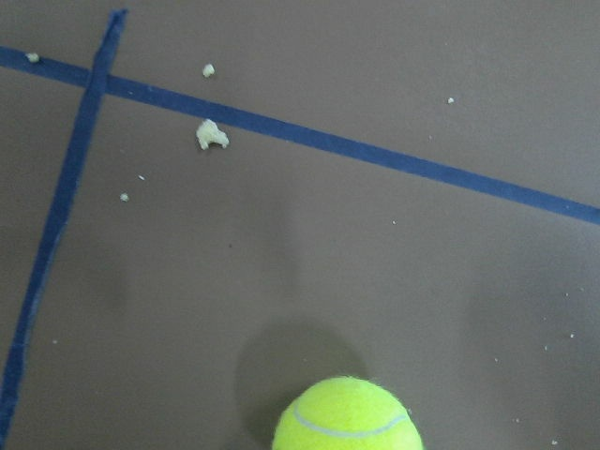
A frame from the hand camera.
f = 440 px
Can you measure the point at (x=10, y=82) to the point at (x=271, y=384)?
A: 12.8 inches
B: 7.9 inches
B: 7.9 inches

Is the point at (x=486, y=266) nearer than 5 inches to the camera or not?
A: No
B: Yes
A: No

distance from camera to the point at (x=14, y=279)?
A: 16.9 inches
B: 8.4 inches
B: 8.4 inches

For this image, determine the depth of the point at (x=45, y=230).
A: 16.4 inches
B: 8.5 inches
B: 8.5 inches

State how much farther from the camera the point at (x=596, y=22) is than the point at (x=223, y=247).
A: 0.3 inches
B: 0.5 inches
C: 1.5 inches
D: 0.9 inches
C: 1.5 inches

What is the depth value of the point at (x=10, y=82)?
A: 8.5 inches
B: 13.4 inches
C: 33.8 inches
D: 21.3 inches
A: 8.5 inches

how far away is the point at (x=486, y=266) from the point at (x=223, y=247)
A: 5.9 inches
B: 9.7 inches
A: 5.9 inches

